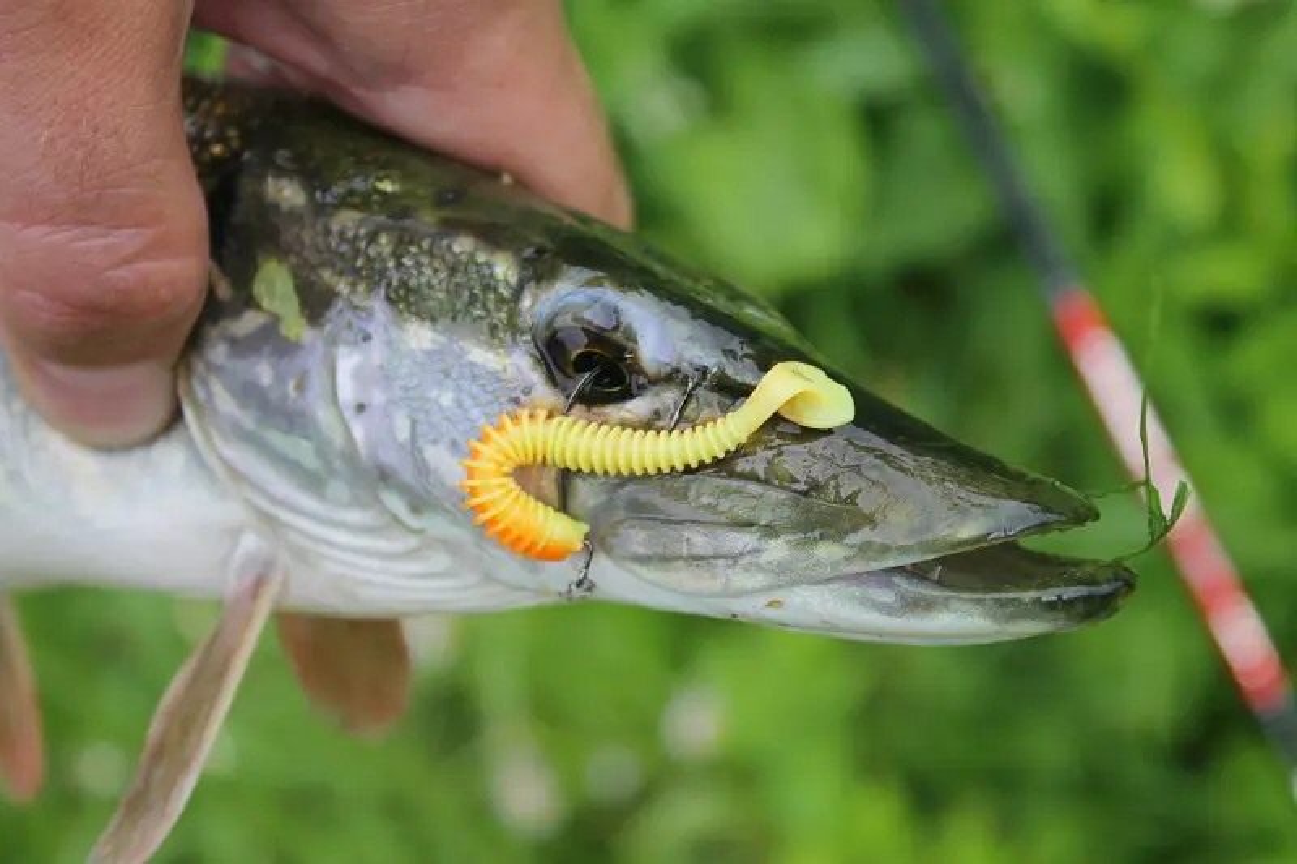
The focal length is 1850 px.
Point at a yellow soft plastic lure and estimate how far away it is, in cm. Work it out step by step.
Position in the image: (624, 454)
Endpoints: (466, 503), (845, 389)
Size in the image = sqrt((845 - 466)^2 + (503 - 389)^2) = 396 px
Actual size: about 5.0 cm
Distance from the camera = focal length * actual size / size in the image = 1850 * 5.0 / 396 = 23.4 cm
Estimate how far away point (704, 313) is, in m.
0.243
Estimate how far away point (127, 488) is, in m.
0.272
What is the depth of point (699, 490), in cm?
23.5
